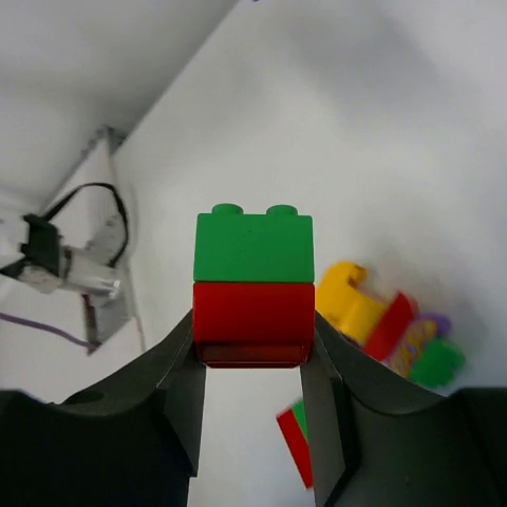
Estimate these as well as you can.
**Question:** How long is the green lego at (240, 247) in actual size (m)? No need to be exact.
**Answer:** 0.03

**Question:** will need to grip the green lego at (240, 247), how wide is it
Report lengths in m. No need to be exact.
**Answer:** 0.02

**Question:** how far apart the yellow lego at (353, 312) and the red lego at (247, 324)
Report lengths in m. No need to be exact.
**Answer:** 0.22

